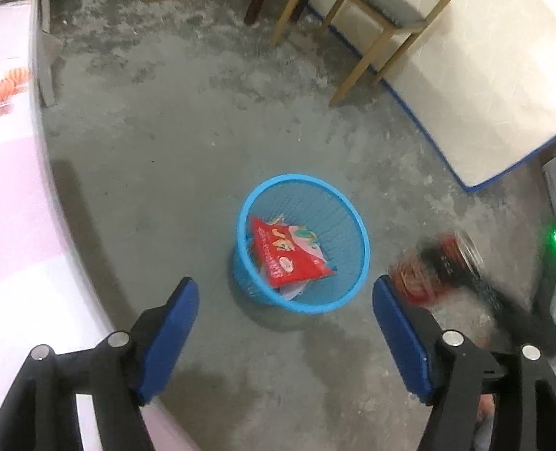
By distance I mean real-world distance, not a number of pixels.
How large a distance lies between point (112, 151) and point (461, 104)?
1.25 meters

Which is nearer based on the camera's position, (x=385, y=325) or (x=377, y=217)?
(x=385, y=325)

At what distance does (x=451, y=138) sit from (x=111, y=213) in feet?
4.18

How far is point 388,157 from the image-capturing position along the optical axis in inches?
39.07

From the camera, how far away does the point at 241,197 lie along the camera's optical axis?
724 millimetres

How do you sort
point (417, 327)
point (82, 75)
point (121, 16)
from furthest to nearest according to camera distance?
point (121, 16), point (82, 75), point (417, 327)

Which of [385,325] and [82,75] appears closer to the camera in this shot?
[385,325]

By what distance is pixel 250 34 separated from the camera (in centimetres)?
99.1

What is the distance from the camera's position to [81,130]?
2.033 ft

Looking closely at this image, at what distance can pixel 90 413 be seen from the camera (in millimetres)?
106

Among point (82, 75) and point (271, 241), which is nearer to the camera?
point (271, 241)

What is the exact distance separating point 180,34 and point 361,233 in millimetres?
925

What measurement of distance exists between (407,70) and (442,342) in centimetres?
130.8

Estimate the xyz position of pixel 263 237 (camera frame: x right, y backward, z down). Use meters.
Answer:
(-0.026, -0.547, 0.023)

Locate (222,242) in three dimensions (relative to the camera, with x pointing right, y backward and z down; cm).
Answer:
(-12.7, -66.7, 3.8)

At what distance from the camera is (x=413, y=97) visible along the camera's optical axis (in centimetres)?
110.2

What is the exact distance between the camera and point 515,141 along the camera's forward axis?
2.809 feet

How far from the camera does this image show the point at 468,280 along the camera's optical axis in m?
0.21

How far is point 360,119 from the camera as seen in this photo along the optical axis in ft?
3.32

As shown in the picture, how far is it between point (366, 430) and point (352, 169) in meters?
0.78

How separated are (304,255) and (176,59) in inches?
29.49

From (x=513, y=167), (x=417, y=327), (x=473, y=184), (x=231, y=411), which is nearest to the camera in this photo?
(x=417, y=327)

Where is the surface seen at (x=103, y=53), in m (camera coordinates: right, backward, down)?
(-0.582, -0.719, -0.554)
